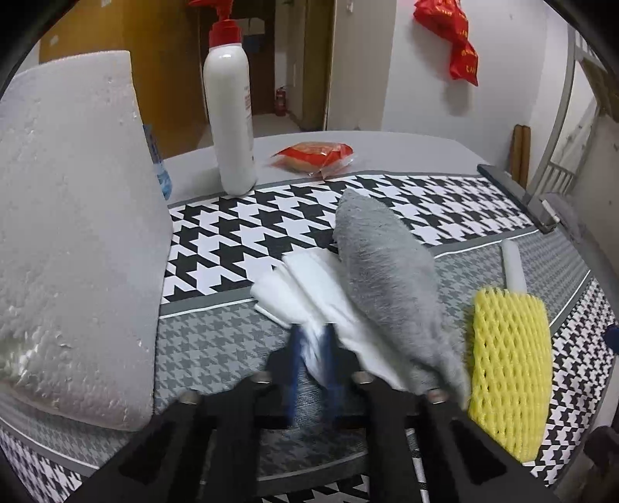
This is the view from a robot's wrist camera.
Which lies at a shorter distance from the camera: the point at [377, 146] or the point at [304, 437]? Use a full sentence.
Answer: Depth-wise, of the point at [377, 146] and the point at [304, 437], the nearer is the point at [304, 437].
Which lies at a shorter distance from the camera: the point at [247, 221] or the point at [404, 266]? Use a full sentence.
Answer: Depth-wise, of the point at [247, 221] and the point at [404, 266], the nearer is the point at [404, 266].
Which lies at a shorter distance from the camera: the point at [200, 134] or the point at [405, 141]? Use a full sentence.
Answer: Depth-wise, of the point at [200, 134] and the point at [405, 141], the nearer is the point at [405, 141].
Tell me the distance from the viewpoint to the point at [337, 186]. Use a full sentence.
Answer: From the lens, the point at [337, 186] is about 23.0 cm away.
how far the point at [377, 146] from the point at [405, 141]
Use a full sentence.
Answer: The distance of the point at [377, 146] from the point at [405, 141] is about 8.0 cm.
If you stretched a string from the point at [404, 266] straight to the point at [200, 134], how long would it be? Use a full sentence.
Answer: Between the point at [404, 266] and the point at [200, 134], the distance is 316.7 cm.
